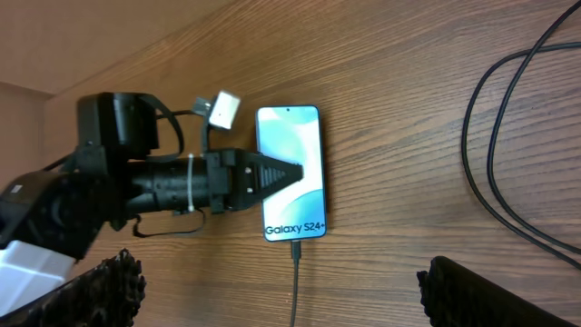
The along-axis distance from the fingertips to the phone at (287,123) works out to 27.6 cm.
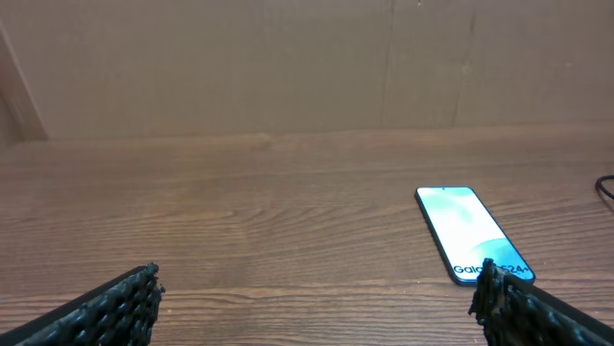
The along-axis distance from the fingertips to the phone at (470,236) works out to 20.2 cm.
